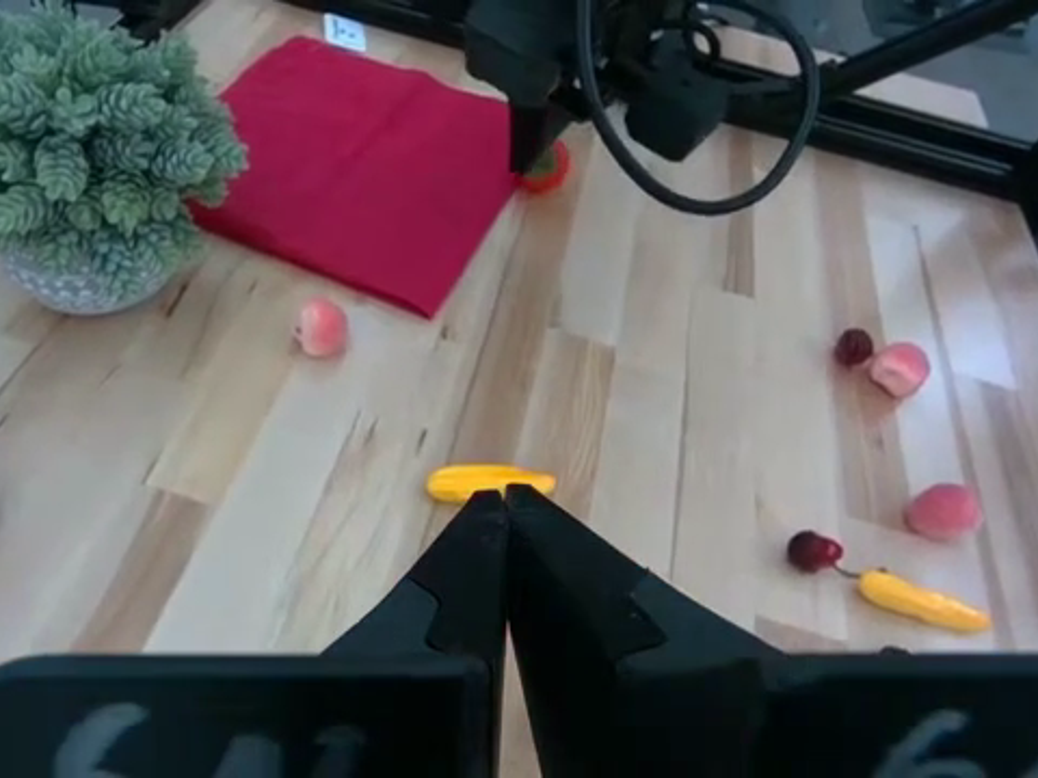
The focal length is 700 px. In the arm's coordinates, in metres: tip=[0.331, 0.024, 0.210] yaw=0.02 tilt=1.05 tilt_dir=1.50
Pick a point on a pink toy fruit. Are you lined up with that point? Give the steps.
Pink toy fruit: pixel (943, 508)
Going straight down, the gripper lands: below the picture
Offset right in the picture: about 0.291 m
Offset up in the picture: about 0.134 m
Picture right, in the arm's axes = (cos(yaw), sin(yaw)) = (cos(0.02), sin(0.02)) = (1.000, 0.020)
Picture up, in the arm's axes = (-sin(yaw), cos(yaw)) = (-0.020, 1.000)
Move = offset right * picture right + offset up * picture up = 0.291 * (1.000, 0.020) + 0.134 * (-0.020, 1.000) = (0.288, 0.140) m
New position = tip + move = (0.331, 0.024) + (0.288, 0.140) = (0.619, 0.164) m
Distance to move = sqrt(0.288^2 + 0.140^2) = 0.320 m
Lined up (within 0.02 m)? 0.320 >= 0.02, so no
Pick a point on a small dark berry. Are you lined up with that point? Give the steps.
Small dark berry: pixel (853, 349)
Going straight down, the gripper lands: below the picture
Offset right in the picture: about 0.284 m
Offset up in the picture: about 0.249 m
Picture right, in the arm's axes = (cos(yaw), sin(yaw)) = (cos(0.02), sin(0.02)) = (1.000, 0.020)
Picture up, in the arm's axes = (-sin(yaw), cos(yaw)) = (-0.020, 1.000)
Move = offset right * picture right + offset up * picture up = 0.284 * (1.000, 0.020) + 0.249 * (-0.020, 1.000) = (0.279, 0.255) m
New position = tip + move = (0.331, 0.024) + (0.279, 0.255) = (0.610, 0.279) m
Distance to move = sqrt(0.279^2 + 0.255^2) = 0.378 m
Lined up (within 0.02 m)? 0.378 >= 0.02, so no
